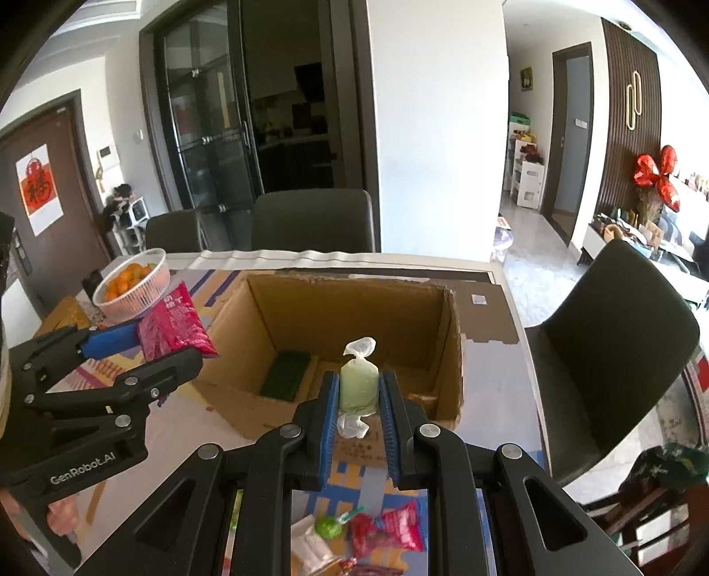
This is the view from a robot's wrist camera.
Q: Calculate the distance from the spot at (x=231, y=261) to the spot at (x=195, y=226). Answer in m.
A: Looks like 0.263m.
Q: What depth would a depth sensor at the camera report for the spot at (x=218, y=228) (m)?
A: The depth is 1.791m.
Q: Which of the spot at (x=459, y=297) or the spot at (x=231, y=261) is the shorter distance from the camera?
A: Should be the spot at (x=459, y=297).
Q: What's the z-distance of the spot at (x=195, y=226) from the camera (m)?
A: Approximately 0.753m.
Q: how far the spot at (x=218, y=228) from the spot at (x=542, y=210)
Answer in m.
A: ~3.509m
